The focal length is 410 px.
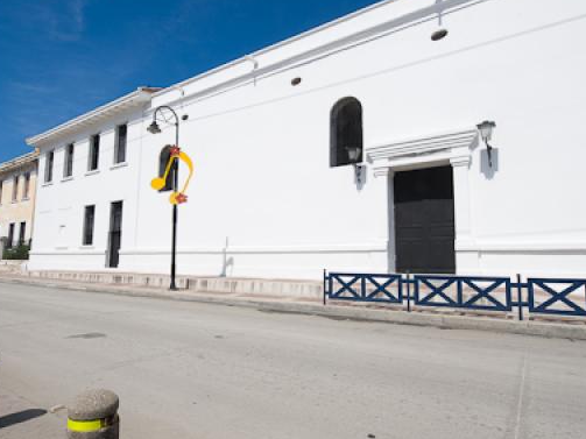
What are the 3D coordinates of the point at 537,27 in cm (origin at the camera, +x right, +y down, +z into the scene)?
(720, -567, 1233)

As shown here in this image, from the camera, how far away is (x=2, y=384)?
4.77m

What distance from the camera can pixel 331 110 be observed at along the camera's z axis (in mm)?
16116

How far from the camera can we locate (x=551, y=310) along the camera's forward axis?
29.4 feet

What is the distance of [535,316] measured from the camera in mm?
9180

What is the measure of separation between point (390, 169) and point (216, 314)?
7.86 meters

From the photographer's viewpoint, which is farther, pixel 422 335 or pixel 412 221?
pixel 412 221

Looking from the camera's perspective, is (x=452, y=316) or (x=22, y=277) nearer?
(x=452, y=316)

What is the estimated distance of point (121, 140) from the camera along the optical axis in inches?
989

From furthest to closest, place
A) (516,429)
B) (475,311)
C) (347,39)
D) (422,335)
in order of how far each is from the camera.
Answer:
1. (347,39)
2. (475,311)
3. (422,335)
4. (516,429)

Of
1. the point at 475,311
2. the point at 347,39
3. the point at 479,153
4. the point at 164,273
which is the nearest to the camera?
the point at 475,311

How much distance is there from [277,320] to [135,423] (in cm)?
602

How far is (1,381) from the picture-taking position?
4885 millimetres

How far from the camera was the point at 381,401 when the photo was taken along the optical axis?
4314 millimetres

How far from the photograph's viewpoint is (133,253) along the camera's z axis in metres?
22.4

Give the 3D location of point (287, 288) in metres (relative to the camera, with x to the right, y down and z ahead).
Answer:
(-0.21, 2.30, 13.75)

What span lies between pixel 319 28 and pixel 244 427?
53.6 ft

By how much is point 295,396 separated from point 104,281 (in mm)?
17496

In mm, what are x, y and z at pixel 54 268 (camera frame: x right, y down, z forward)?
(-15889, 3247, 26876)

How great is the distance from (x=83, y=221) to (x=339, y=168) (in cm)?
1857

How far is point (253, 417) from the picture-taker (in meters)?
3.87

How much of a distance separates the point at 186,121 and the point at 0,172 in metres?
26.8

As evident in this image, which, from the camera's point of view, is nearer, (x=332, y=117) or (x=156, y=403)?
(x=156, y=403)
